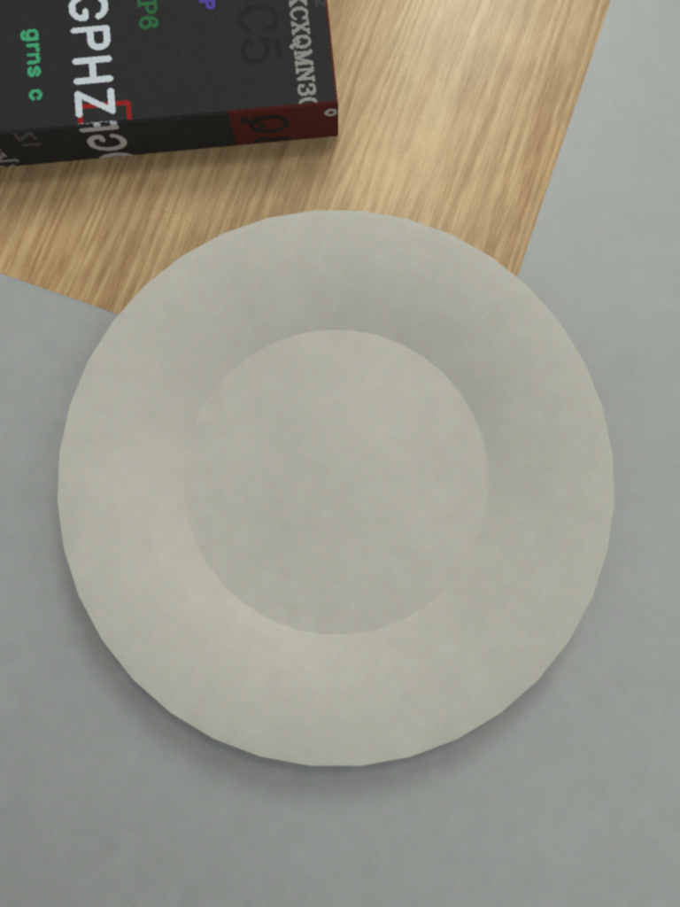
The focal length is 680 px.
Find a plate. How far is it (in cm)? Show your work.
Position in the image: (336, 488)
Edges: (57, 488), (613, 488)
Size in the image = 613 − 57 = 556 px
Real size ≈ 20.7 cm
Distance = focal length × real size ÷ size in the image = 680 × 20.7 ÷ 556 = 25.3 cm
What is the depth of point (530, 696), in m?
0.260
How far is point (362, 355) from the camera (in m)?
0.268
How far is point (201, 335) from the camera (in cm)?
26.2
